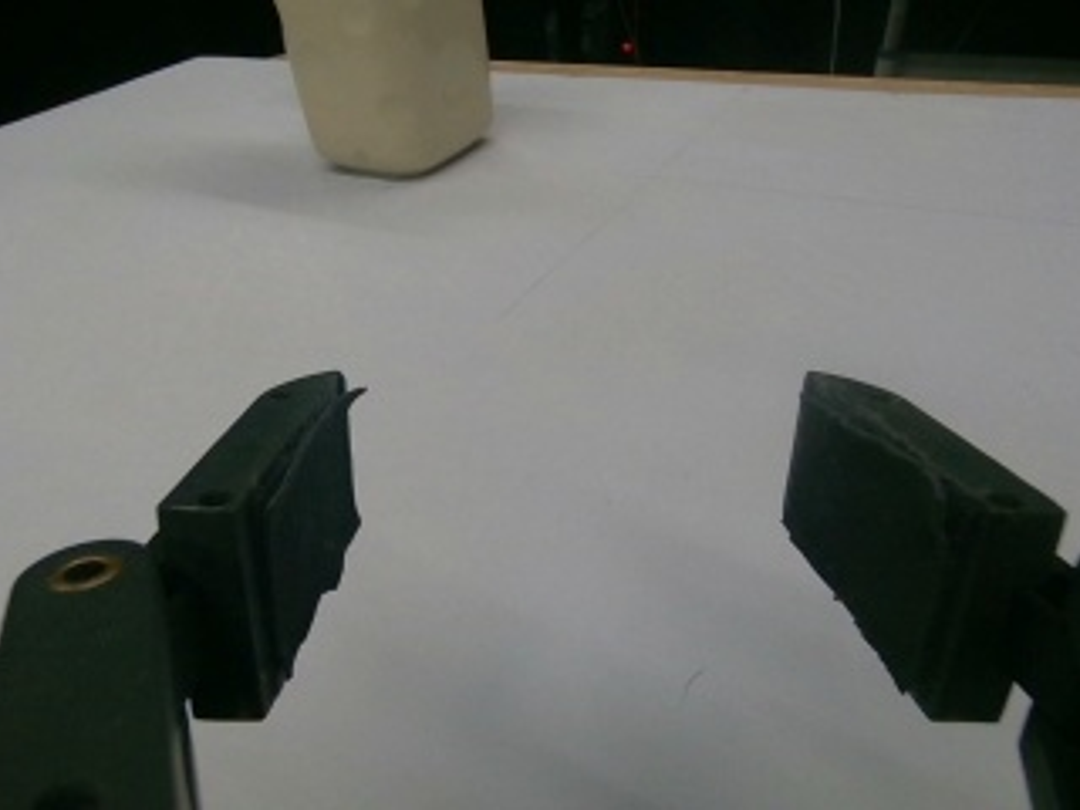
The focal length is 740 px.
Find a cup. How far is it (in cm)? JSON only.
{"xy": [386, 86], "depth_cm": 33.4}
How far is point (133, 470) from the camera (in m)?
0.211
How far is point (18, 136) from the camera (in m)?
0.513
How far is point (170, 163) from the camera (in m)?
0.431
